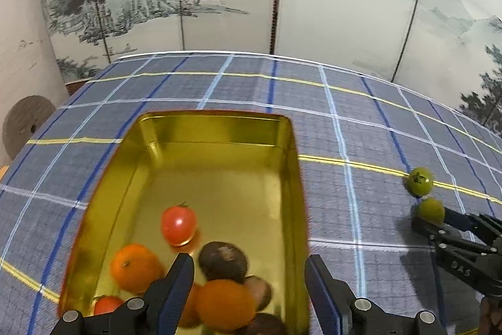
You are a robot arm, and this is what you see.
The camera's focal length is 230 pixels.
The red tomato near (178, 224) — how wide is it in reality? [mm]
32 mm.

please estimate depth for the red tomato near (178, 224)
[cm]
18 cm.

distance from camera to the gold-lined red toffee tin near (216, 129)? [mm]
263 mm.

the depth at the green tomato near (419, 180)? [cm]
23 cm.

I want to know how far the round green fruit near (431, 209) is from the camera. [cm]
20 cm.

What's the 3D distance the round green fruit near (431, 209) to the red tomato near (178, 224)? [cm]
26 cm.

